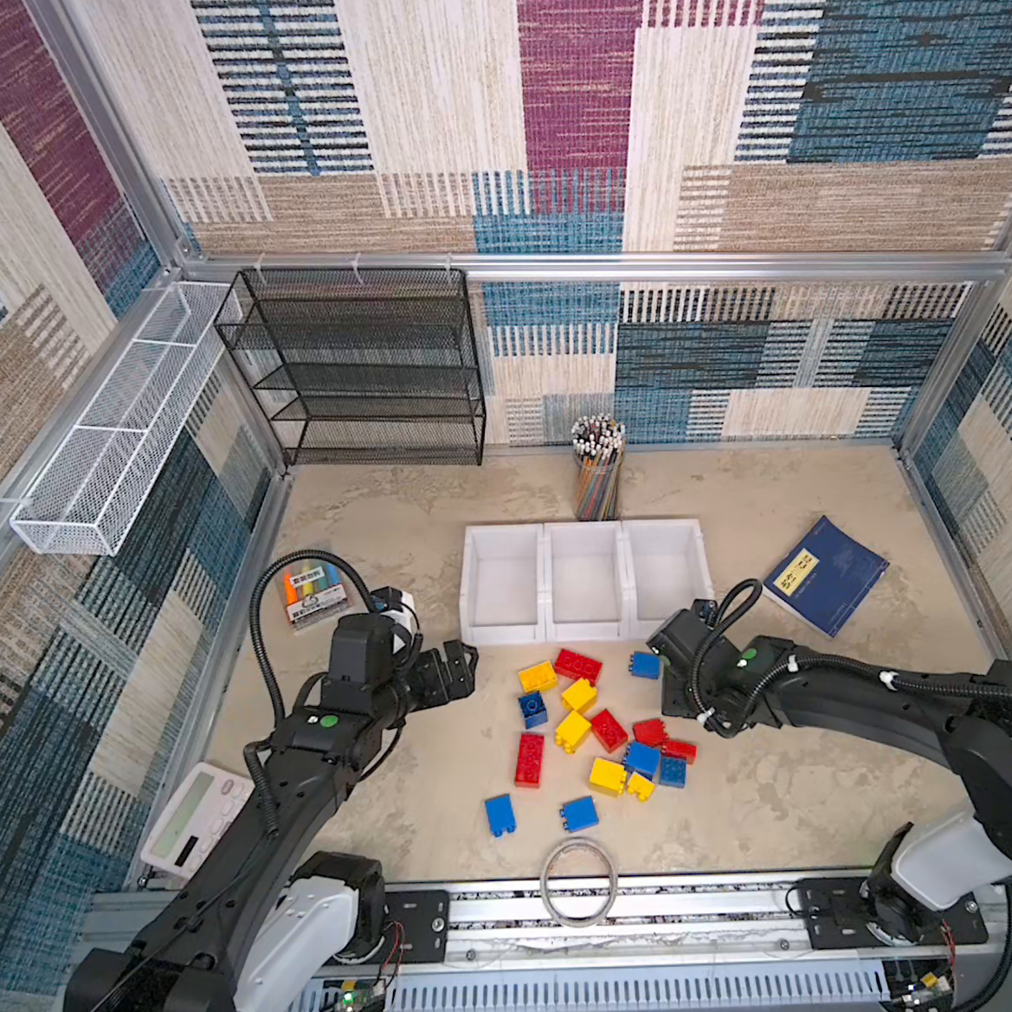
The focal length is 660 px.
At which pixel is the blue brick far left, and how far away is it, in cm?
(500, 814), 81.8 cm
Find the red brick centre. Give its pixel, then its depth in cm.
(604, 727), 88.4 cm
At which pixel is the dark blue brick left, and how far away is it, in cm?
(533, 706), 87.5 cm
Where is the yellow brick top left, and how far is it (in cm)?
(541, 679), 93.2 cm
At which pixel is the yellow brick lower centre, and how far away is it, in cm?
(575, 728), 87.1 cm
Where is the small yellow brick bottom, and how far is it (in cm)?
(637, 784), 83.8 cm
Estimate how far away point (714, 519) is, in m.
1.14
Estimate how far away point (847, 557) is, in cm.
105.3
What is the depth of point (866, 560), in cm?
105.4
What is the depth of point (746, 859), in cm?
79.4
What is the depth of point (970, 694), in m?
0.48
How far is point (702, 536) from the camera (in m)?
1.01
